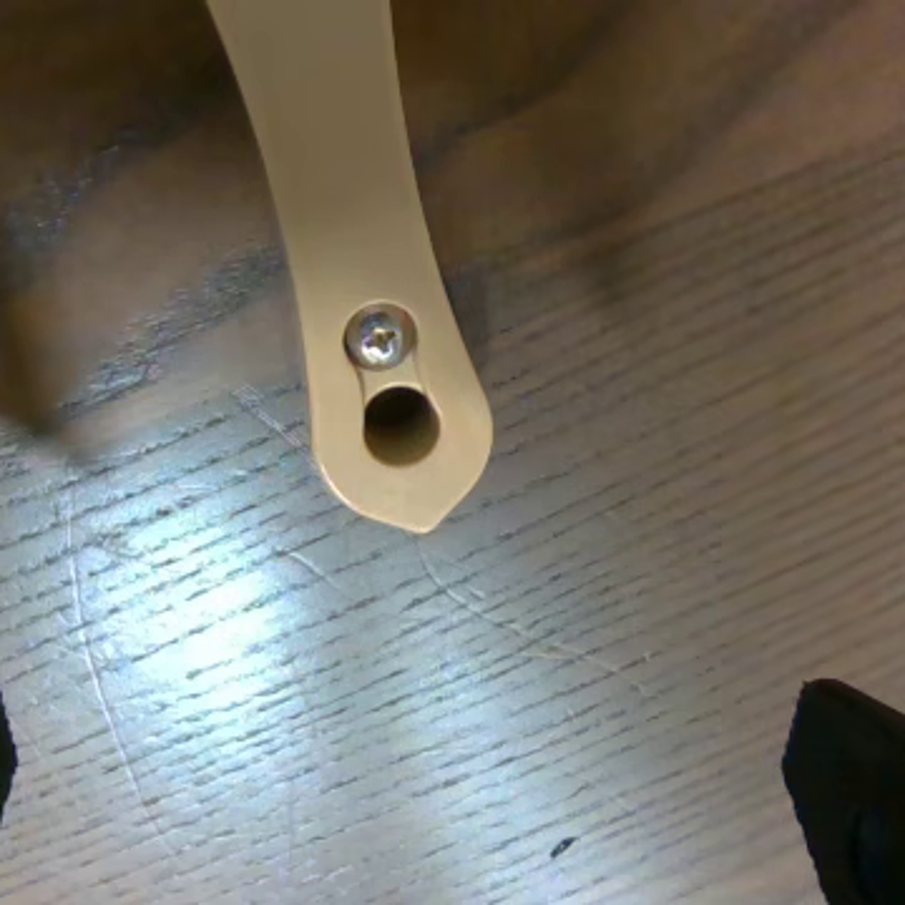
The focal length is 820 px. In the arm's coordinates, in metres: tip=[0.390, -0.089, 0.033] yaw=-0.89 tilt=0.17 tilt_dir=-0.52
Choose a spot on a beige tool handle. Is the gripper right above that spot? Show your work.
Beige tool handle: at (403, 431)
Spot straight below the gripper: (350, 564)
Offset right in the image ≈ 0.006 m
Offset up in the image ≈ 0.028 m
Image right, in the arm's axes = (cos(yaw), sin(yaw)) = (cos(-0.89), sin(-0.89)) = (0.629, -0.777)
Image up, in the arm's axes = (-sin(yaw), cos(yaw)) = (0.777, 0.629)
Move = offset right × image right + offset up × image up = 0.006 × (0.629, -0.777) + 0.028 × (0.777, 0.629) = (0.026, 0.013) m
Target = tip + move = (0.390, -0.089) + (0.026, 0.013) = (0.416, -0.076) m
Distance to move = √(0.026² + 0.013²) = 0.029 m
Lined up (within 0.02 m)? 0.029 ≥ 0.02, so no
